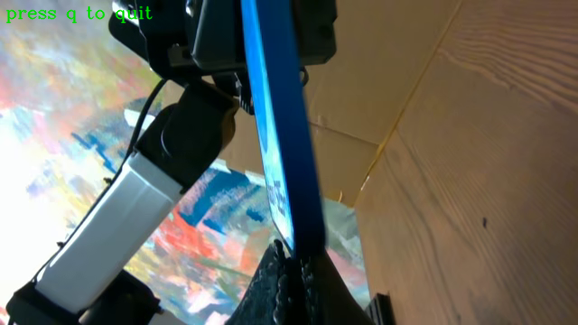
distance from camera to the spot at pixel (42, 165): 952 millimeters
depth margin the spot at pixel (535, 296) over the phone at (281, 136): 203 millimeters
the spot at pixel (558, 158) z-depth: 295 millimeters
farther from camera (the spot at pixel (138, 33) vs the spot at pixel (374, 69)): The spot at pixel (374, 69)
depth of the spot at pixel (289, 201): 76 millimeters
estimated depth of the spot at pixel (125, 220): 251 millimeters
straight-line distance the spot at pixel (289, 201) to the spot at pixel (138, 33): 204 millimeters
